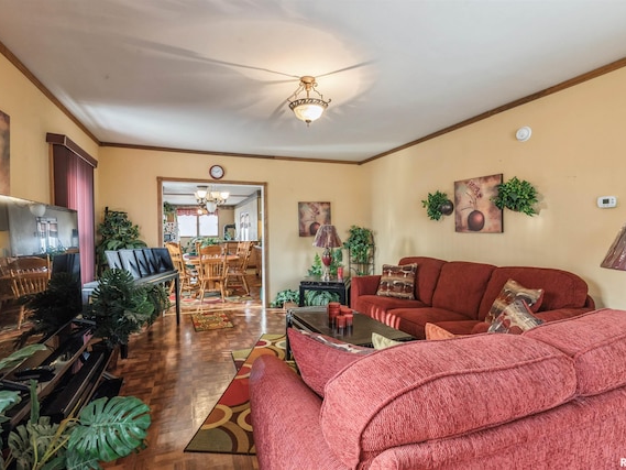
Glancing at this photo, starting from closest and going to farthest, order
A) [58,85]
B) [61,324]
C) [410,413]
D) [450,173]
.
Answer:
[410,413]
[61,324]
[58,85]
[450,173]

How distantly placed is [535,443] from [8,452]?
1.82m

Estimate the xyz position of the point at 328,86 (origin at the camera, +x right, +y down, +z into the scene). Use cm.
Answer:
(12, -124, 276)

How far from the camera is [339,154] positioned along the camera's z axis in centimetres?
528

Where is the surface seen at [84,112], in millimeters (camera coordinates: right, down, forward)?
(-2285, -1218, 3228)

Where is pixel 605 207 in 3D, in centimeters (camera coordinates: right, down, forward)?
(219, -21, 254)

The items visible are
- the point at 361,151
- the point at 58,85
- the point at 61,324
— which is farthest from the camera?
the point at 361,151

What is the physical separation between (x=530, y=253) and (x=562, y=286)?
2.15 feet

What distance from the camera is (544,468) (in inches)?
30.4

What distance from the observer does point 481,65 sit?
246cm

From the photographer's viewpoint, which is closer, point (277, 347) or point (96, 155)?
point (277, 347)

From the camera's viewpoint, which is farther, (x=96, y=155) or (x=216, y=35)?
(x=96, y=155)

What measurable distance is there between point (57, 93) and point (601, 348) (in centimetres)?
377

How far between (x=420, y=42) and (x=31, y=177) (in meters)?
2.94

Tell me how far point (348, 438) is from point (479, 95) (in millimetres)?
3217

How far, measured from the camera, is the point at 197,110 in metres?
3.23

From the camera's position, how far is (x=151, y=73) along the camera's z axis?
8.02 feet

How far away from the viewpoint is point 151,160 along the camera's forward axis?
15.1 feet

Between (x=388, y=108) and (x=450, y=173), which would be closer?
(x=388, y=108)

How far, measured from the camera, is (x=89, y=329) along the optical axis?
219cm

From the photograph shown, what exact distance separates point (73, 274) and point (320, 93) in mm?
2376

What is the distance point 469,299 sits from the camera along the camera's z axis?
10.3 ft

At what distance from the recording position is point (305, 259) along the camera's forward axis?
5502 millimetres
